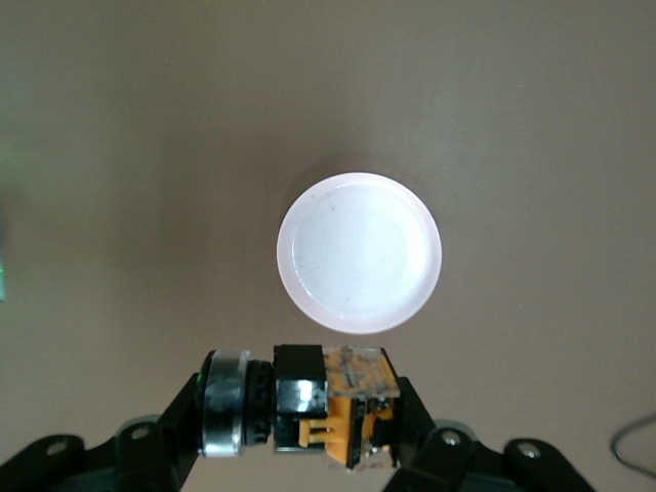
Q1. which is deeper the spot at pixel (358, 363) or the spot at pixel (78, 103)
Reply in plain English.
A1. The spot at pixel (78, 103), it's more distant.

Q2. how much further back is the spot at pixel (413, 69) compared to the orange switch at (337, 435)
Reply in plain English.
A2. Something like 29.4 cm.

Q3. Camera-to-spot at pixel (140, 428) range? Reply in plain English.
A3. Close to 11.3 cm.

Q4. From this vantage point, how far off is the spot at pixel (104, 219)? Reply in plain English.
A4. The depth is 49.8 cm.

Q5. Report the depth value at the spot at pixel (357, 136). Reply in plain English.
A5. Depth: 44.4 cm.

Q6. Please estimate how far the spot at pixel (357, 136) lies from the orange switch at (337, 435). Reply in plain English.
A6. Estimated: 36.6 cm.

